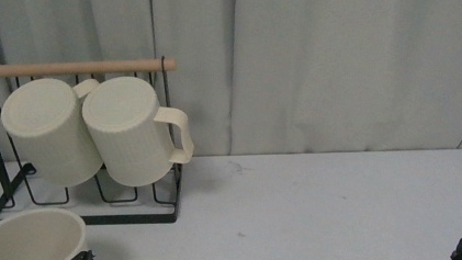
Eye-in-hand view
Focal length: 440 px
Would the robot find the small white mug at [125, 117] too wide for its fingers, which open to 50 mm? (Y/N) Y
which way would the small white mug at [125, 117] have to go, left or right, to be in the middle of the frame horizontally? right
